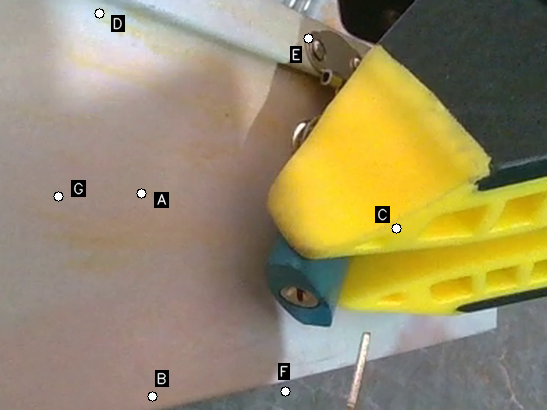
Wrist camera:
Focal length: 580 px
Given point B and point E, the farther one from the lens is point E.
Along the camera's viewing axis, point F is 30.4 centimeters out.
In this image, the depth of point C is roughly 9.8 centimeters.
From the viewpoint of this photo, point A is 10.2 centimeters away.
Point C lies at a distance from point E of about 5.6 centimeters.
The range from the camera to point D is 10.0 centimeters.
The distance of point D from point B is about 6.5 centimeters.
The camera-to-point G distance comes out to 9.2 centimeters.
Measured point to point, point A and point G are 1.5 centimeters apart.
